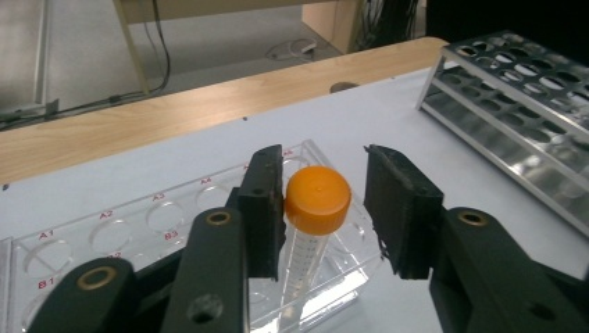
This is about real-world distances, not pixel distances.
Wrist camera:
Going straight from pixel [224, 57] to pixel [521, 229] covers 67.6 inches.
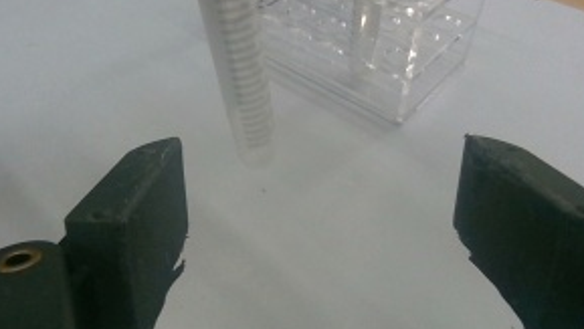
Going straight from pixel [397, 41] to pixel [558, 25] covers 6.9 inches.
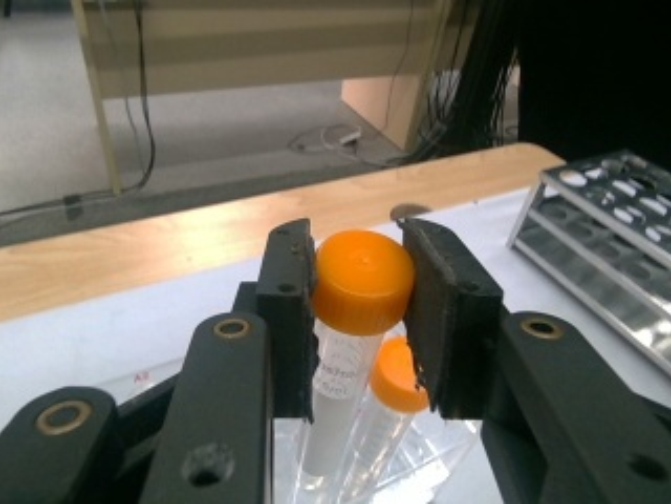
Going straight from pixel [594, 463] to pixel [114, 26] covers 55.3 inches.
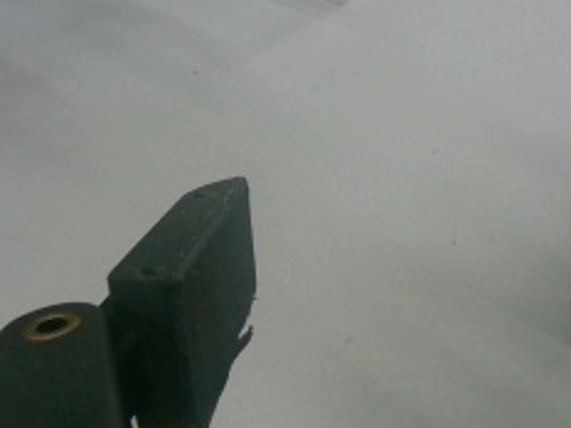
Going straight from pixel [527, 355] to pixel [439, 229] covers 2.2 inches.
